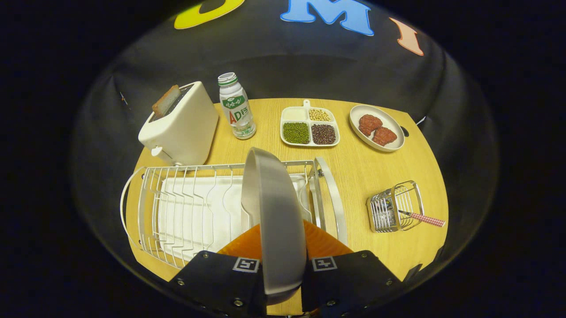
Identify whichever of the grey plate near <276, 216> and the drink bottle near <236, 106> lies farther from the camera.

The drink bottle.

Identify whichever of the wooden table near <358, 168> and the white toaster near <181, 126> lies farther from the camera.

The wooden table.

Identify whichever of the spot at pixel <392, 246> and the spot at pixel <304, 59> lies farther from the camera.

The spot at pixel <304, 59>.

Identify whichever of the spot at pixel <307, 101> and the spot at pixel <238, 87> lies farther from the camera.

The spot at pixel <307, 101>.

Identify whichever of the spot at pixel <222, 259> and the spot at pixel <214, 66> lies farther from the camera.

The spot at pixel <214, 66>.

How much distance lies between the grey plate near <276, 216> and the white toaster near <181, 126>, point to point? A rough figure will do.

25 cm.

